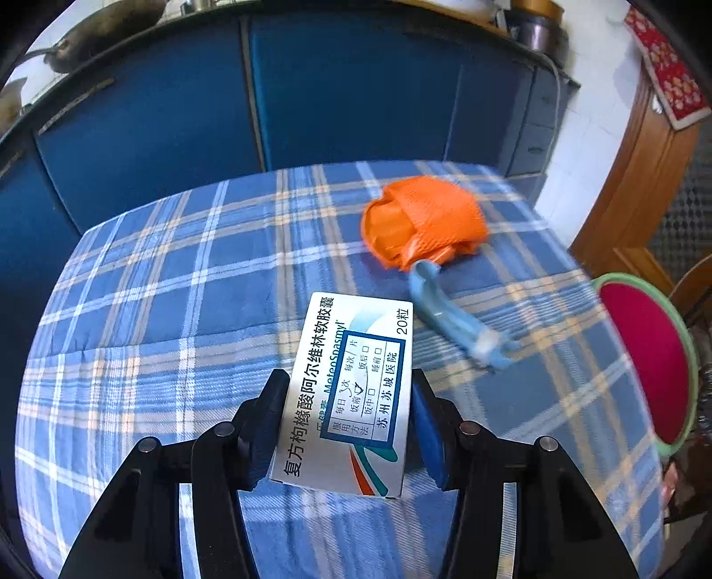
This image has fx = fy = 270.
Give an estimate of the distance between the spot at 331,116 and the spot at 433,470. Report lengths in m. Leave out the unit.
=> 0.532
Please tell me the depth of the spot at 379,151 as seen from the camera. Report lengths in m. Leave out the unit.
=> 0.530
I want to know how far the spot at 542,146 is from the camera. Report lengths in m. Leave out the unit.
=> 0.784
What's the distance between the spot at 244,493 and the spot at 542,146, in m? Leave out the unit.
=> 1.319
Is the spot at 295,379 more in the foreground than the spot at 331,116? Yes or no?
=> Yes.
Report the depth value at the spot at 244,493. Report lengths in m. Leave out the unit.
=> 0.101
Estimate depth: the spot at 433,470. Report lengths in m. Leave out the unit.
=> 0.073
